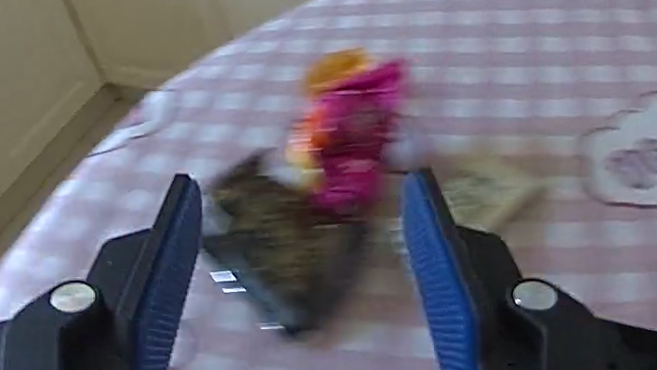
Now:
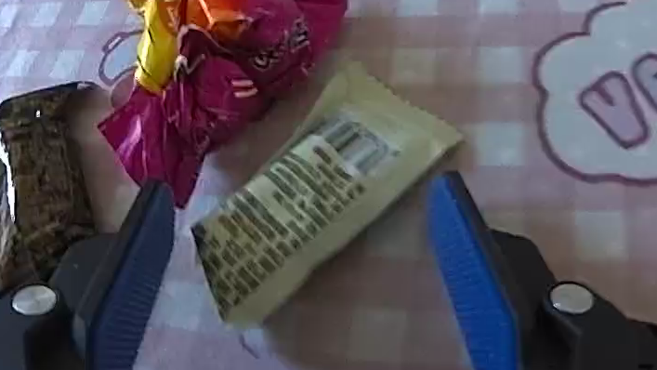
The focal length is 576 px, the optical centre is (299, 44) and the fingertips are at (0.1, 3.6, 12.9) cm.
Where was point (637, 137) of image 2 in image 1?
[639, 183]
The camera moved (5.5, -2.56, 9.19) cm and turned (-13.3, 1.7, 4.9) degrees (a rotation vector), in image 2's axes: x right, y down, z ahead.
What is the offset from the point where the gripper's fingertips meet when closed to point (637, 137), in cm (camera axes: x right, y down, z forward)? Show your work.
Match in image 1: (639, 183)
Lens distortion: too large to triangulate
Depth by eye ≈ 12.2 cm
Right of the camera ≈ 8.3 cm
Down from the camera ≈ 2.3 cm
Offset = (right, down, depth) - fingertips = (8.3, 2.3, 12.2) - (0.1, 3.6, 12.9) = (8.2, -1.3, -0.7) cm
Between the fingers? no
